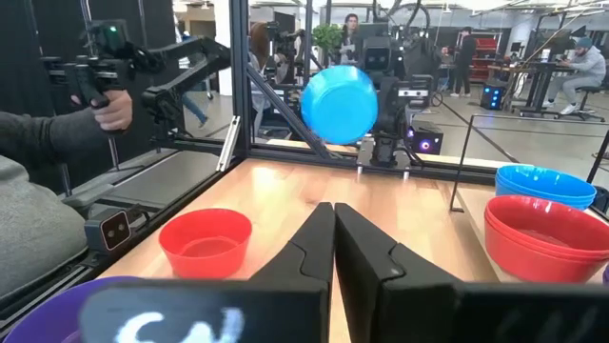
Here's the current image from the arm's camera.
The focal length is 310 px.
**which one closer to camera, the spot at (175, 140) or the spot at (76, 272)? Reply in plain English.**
The spot at (76, 272) is closest.

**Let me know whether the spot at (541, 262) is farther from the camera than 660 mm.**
no

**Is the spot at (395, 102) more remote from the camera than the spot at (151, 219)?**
yes

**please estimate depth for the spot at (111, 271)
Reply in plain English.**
Somewhere near 388 mm.

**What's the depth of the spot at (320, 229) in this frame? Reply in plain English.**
Roughly 82 mm from the viewpoint.

